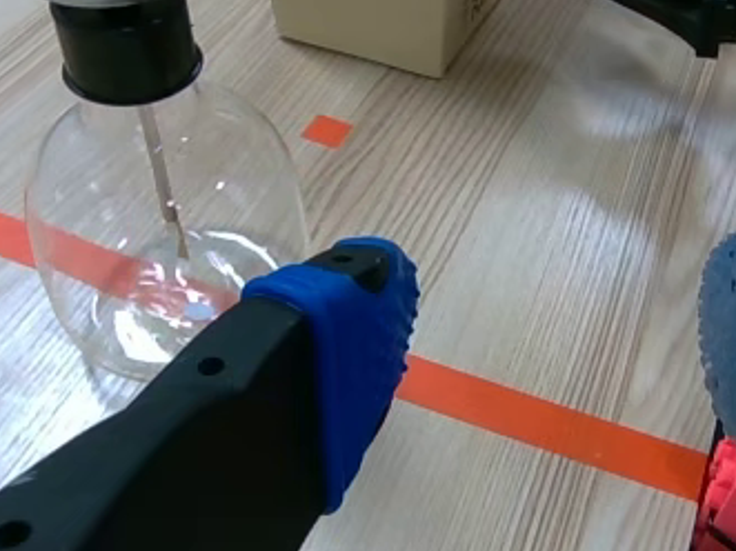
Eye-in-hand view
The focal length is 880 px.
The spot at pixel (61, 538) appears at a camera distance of 7.7 centimetres.
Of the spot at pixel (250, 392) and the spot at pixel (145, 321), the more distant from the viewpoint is the spot at pixel (145, 321).
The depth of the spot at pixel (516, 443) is 31.2 centimetres.
